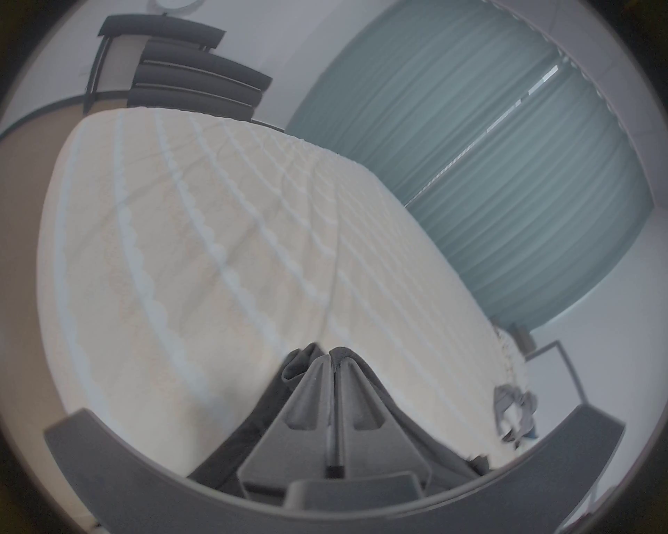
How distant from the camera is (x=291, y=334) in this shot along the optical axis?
0.175m

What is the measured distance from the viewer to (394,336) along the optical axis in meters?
0.277

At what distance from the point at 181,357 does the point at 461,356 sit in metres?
0.589

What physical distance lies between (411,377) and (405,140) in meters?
1.691

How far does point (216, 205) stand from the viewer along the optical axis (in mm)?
200

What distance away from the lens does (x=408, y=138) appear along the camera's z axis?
4.126 feet

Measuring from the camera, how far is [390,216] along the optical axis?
2.329 ft

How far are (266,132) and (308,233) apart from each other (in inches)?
15.38

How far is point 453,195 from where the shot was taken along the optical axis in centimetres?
124.1

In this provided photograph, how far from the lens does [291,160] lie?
16.74 inches

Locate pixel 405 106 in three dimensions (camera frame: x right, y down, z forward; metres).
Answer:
(0.611, -1.367, 1.157)

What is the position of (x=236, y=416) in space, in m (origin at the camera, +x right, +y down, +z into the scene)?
(-0.074, 0.114, 0.103)

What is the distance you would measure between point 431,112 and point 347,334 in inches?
70.01

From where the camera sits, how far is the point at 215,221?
188mm

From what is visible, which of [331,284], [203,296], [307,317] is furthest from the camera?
[331,284]

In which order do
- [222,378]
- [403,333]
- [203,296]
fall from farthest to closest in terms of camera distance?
1. [403,333]
2. [203,296]
3. [222,378]

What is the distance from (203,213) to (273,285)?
122 mm

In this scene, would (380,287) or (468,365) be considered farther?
(468,365)

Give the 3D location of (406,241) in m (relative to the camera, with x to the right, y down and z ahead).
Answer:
(0.273, -0.096, 0.644)

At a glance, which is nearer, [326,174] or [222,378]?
[222,378]

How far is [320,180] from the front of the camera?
0.464 metres

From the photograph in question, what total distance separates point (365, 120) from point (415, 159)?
23.93 inches

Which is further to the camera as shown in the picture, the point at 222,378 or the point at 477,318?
the point at 477,318
